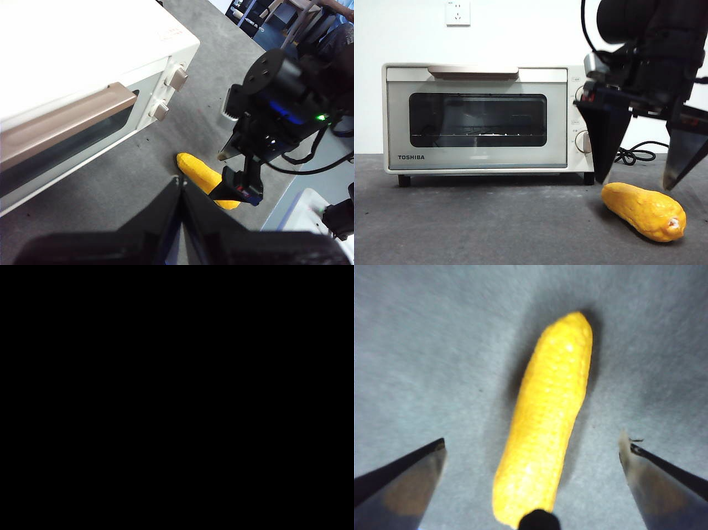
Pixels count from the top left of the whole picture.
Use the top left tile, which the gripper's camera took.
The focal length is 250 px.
Query: What distance is the oven at (61, 49) from the robot's fingertips, in millimetres?
Result: 190 mm
